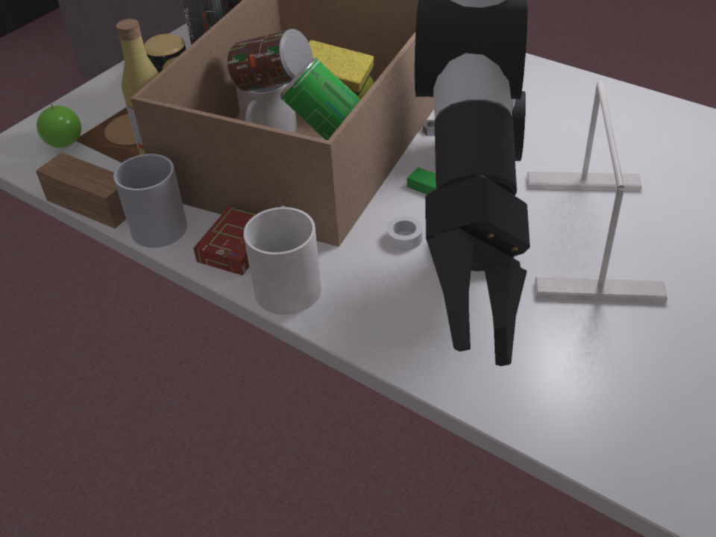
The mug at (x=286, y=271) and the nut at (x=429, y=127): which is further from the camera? the nut
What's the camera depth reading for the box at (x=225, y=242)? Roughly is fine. roughly 1.2 metres
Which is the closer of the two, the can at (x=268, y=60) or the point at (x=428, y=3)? the point at (x=428, y=3)
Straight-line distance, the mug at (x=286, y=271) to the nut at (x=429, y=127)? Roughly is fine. roughly 0.4 metres
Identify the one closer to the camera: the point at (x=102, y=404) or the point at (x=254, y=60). the point at (x=254, y=60)
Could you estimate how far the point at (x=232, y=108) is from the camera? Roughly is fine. roughly 1.4 metres
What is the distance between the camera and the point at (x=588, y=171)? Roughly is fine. roughly 1.3 metres
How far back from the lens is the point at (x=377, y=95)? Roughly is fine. roughly 1.2 metres
